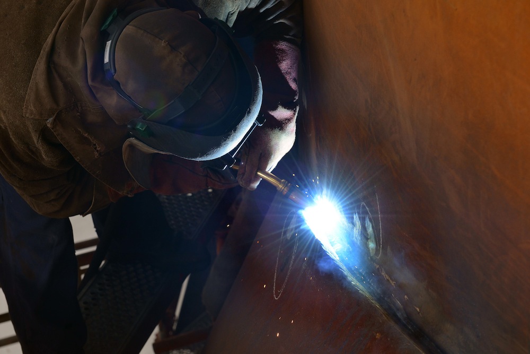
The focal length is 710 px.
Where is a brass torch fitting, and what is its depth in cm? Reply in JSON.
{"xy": [284, 188], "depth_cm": 117.1}
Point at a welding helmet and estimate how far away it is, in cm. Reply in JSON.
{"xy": [183, 84], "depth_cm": 105.4}
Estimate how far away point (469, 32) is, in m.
0.720
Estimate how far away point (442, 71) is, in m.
0.762
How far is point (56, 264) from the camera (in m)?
1.499
